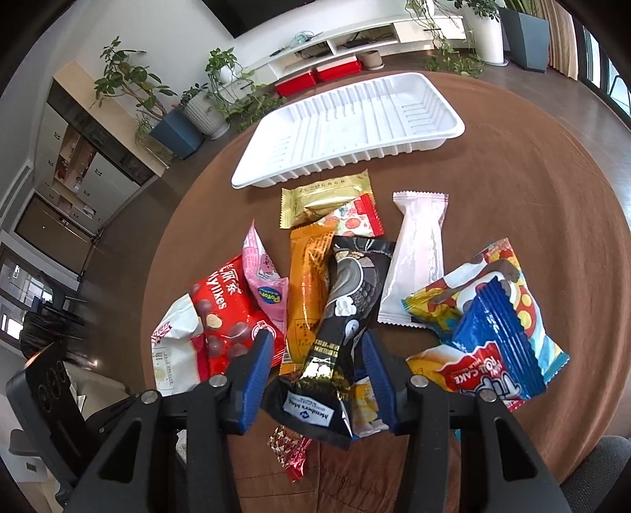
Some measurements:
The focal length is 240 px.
**The matt cloth at <513, 190> closer than the smooth ribbed white plastic tray at <357, 118>?
(1) Yes (2) No**
1

**The black packet at <351, 292> is less than 36 cm from camera, true?
(1) No (2) Yes**
2

**The spot at <368, 249> and the spot at <288, 145>: which is further from the camera?
(1) the spot at <288, 145> (2) the spot at <368, 249>**
1

**How far into the scene is the spot at <353, 246>, counting from the camera?
(1) 18 cm (2) 8 cm**
1

**Give me the range from the camera to the spot at <451, 219>.
(1) 31 cm (2) 125 cm (3) 63 cm (4) 16 cm**
4

